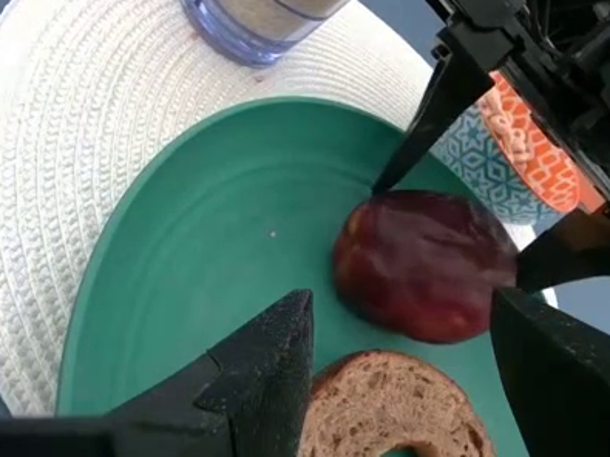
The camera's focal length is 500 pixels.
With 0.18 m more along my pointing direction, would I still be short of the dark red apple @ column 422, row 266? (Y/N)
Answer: N
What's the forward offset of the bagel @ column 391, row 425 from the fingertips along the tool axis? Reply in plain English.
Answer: Along the gripper's pointing direction, the bagel @ column 391, row 425 lies ahead of the fingertips by 5.5 cm.
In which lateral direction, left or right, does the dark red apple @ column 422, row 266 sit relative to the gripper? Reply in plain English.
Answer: From the hand's current position, the dark red apple @ column 422, row 266 is to the right.
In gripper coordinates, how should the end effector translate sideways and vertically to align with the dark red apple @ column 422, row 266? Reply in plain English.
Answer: The alignment correction needed for the dark red apple @ column 422, row 266 in the end effector's frame is 1.8 cm right and 3.0 cm down.
